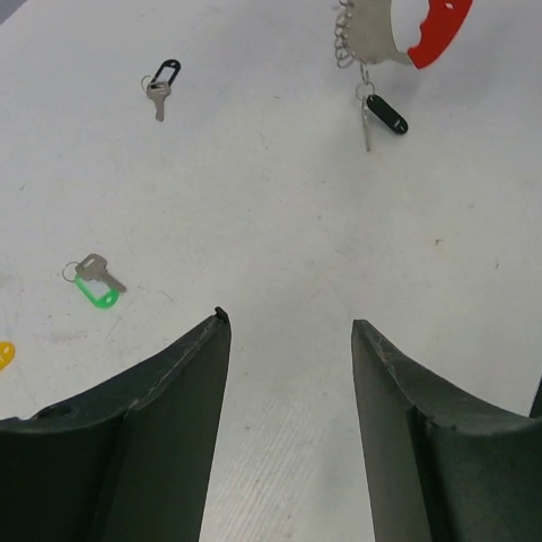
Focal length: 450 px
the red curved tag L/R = right
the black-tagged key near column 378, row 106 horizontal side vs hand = right
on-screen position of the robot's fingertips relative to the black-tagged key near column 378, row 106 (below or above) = below
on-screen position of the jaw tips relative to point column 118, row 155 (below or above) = below
